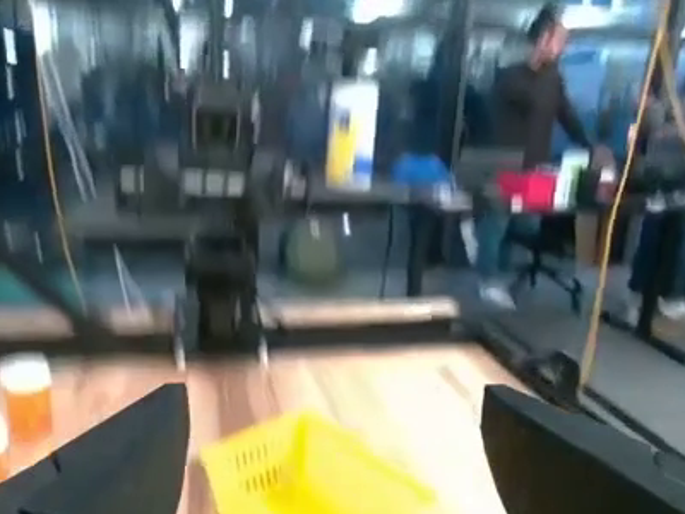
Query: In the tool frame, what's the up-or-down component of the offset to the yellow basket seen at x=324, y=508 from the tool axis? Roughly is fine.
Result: 26 cm down
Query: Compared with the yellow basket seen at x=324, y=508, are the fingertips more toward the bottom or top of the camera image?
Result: Top
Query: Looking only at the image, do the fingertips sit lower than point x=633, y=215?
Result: Yes
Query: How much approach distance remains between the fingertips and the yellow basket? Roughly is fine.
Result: Approx. 27 cm
